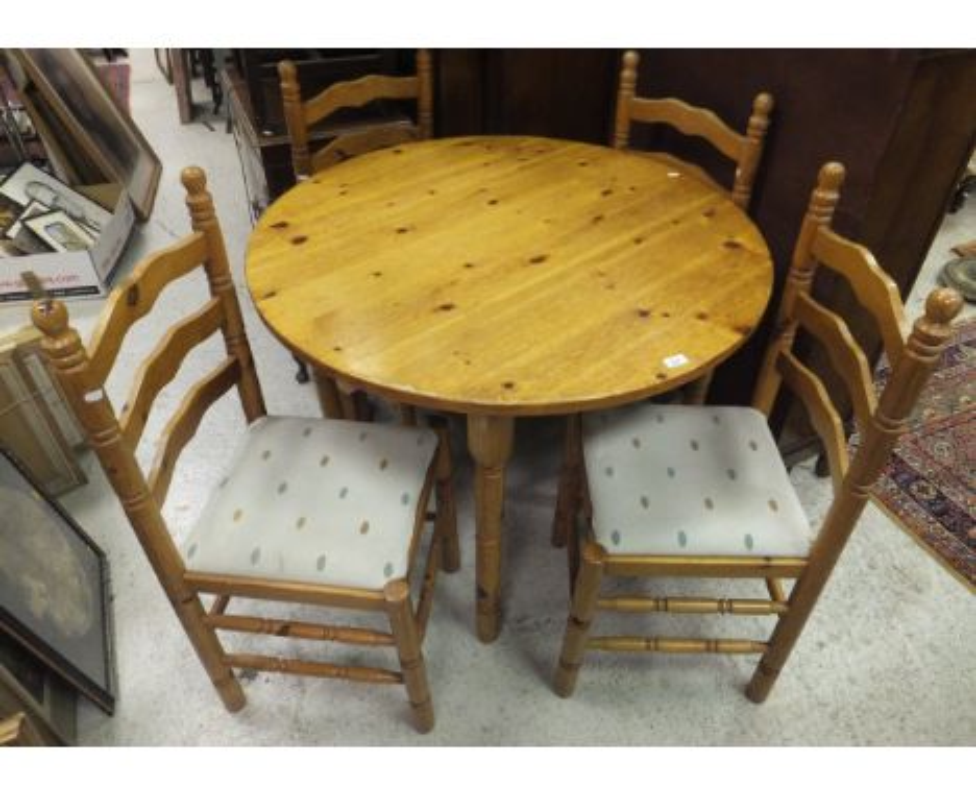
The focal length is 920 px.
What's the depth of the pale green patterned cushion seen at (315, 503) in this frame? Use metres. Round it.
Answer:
1.6 meters
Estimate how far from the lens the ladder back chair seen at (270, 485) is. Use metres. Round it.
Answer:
1.6 meters
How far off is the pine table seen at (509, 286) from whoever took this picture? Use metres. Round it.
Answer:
1.6 meters
